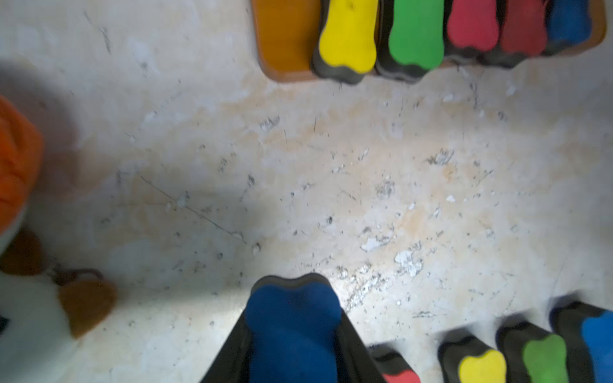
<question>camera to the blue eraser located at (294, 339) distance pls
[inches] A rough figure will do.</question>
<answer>3 in.</answer>
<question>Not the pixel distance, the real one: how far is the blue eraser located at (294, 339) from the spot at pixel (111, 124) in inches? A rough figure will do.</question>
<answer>7 in.</answer>
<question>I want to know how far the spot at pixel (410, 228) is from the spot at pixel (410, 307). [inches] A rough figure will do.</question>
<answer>2 in.</answer>
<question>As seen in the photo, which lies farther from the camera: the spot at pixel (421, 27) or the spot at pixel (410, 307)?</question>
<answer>The spot at pixel (410, 307).</answer>
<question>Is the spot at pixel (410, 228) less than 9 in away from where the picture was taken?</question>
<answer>Yes.</answer>
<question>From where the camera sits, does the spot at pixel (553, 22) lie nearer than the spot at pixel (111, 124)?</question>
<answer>No.</answer>
